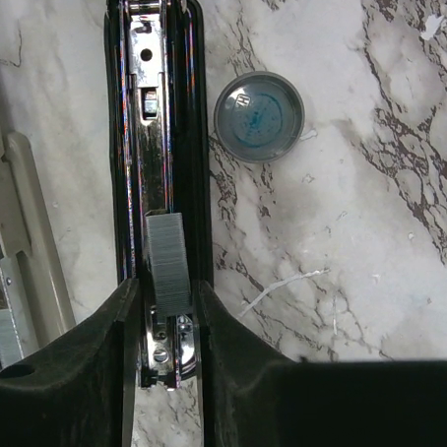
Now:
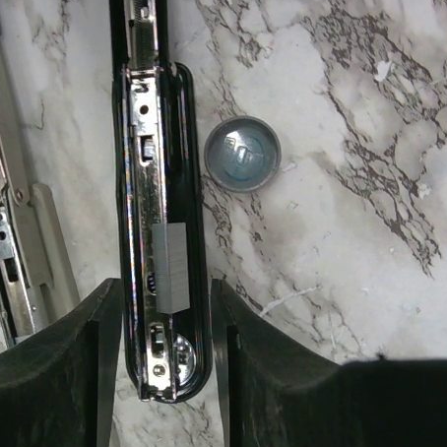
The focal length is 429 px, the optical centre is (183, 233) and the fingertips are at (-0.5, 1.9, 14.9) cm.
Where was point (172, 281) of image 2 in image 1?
[170, 272]
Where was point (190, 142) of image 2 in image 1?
[198, 97]
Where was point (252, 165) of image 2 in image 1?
[267, 130]
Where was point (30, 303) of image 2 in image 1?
[4, 275]
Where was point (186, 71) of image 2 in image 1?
[196, 6]
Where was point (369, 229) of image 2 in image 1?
[390, 212]
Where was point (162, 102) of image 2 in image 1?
[169, 47]
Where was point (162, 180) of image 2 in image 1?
[168, 144]
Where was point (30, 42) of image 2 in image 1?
out of view
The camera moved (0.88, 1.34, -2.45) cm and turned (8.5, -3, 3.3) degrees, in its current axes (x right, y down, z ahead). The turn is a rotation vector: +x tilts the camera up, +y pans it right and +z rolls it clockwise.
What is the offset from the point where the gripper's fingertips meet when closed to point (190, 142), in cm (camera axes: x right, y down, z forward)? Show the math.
In image 1: (198, 97)
Lens distortion: small
Corrected for the turn = (198, 97) rotated by (-8.5, 3, -3.3) degrees = (214, 163)
Shift in x = 214 − 190 = 24 px
Pixels from centre = 214 − 183 = 31 px
Depth = (focal length × move right − pixels from centre × move ahead) ÷ shift = (429 × 0.88 − 31 × (-2.45)) ÷ 24 = (377.52 − (-75.95)) ÷ 24 = 453.47 ÷ 24 = 18.9 cm
Right of the camera = (x − centre x) × depth ÷ focal length = (190 − 183) × 18.9 ÷ 429 = 0.3 cm
Down from the camera = (y − centre y) × depth ÷ focal length = (142 − 233) × 18.9 ÷ 429 = -4.0 cm
From the fingertips = (right, down, depth) − fingertips = (0.3, -4.0, 18.9) − (-0.5, 1.9, 14.9) = (0.8, -5.9, 4.0) cm
Would closing now pinch that exact spot? no
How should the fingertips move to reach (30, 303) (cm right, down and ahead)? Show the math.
In image 1: (4, 275)
Lens distortion: small
Corrected for the turn = (4, 275) rotated by (-8.5, 3, -3.3) degrees = (30, 349)
Shift in y = 349 − 303 = 46 px
Pixels from centre = 349 − 233 = 116 px
Depth = (focal length × move down − pixels from centre × move ahead) ÷ shift = (429 × 1.34 − 116 × (-2.45)) ÷ 46 = (574.86 − (-284.2)) ÷ 46 = 859.06 ÷ 46 = 18.7 cm
Right of the camera = (x − centre x) × depth ÷ focal length = (30 − 183) × 18.7 ÷ 429 = -6.7 cm
Down from the camera = (y − centre y) × depth ÷ focal length = (303 − 233) × 18.7 ÷ 429 = 3.1 cm
From the fingertips = (right, down, depth) − fingertips = (-6.7, 3.1, 18.7) − (-0.5, 1.9, 14.9) = (-6.2, 1.2, 3.8) cm
Would closing now pinch that exact spot? no
